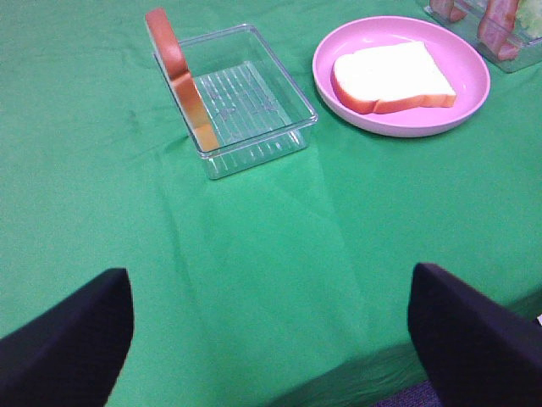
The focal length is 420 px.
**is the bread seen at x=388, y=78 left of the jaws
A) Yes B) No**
B)

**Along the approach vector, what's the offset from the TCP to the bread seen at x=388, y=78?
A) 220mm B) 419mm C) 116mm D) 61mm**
B)

